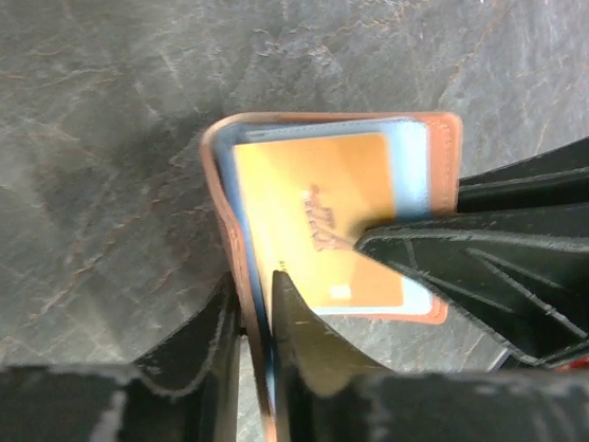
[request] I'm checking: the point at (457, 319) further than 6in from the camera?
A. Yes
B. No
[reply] A
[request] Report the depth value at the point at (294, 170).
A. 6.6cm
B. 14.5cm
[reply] B
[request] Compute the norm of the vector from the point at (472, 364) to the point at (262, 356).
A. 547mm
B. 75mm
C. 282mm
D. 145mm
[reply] C
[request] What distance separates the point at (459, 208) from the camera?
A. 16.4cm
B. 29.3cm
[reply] A
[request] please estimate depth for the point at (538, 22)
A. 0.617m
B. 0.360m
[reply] B
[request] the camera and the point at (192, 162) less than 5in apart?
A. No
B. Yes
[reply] A
